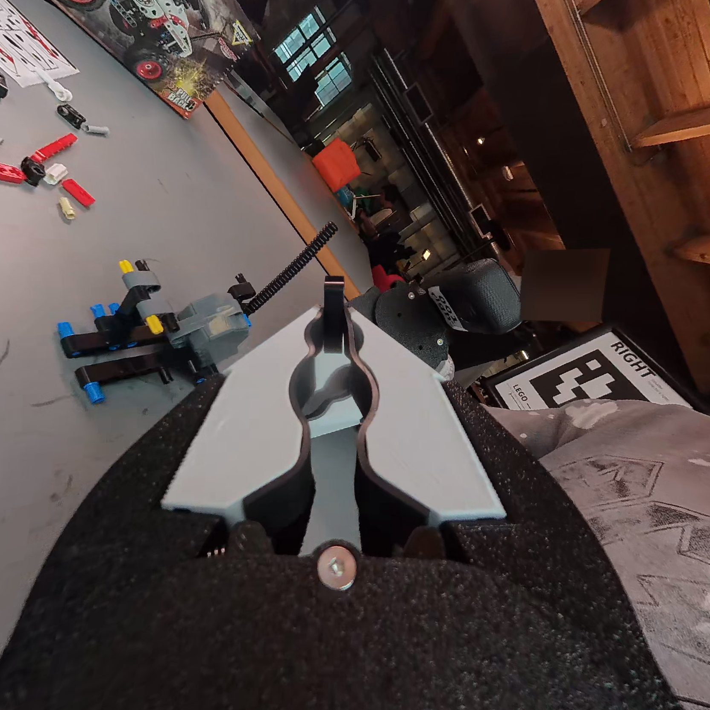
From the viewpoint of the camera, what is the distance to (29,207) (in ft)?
0.54

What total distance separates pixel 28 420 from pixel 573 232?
4647 mm

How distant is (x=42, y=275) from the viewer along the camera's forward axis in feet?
0.50

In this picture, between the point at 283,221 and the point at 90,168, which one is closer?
the point at 90,168

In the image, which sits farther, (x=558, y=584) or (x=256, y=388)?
(x=256, y=388)

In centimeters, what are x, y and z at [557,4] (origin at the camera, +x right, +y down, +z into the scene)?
(171.9, -302.3, 300.1)

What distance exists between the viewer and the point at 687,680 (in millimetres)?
182

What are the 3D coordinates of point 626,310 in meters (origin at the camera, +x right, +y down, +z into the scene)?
(3.086, -0.522, 4.164)

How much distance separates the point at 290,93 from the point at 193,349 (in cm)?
459.6

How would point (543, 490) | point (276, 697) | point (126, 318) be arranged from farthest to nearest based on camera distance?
point (126, 318) → point (543, 490) → point (276, 697)

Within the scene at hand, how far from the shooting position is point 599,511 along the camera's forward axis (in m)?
0.27

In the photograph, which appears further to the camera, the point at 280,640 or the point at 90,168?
the point at 90,168

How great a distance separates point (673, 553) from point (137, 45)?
0.65 meters

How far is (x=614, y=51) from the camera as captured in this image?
3.14 metres

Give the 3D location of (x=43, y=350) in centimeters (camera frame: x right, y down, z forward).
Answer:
(-13.1, -0.2, 13.5)

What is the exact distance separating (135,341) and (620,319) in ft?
17.04

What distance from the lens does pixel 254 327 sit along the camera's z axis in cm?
30.9

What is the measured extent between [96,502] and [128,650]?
29mm

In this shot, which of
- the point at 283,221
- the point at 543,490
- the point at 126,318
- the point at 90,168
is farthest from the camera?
the point at 283,221

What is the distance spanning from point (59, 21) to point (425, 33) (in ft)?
18.46

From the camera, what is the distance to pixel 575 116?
3377mm

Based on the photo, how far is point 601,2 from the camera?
117.03 inches

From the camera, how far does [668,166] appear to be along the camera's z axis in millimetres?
3513
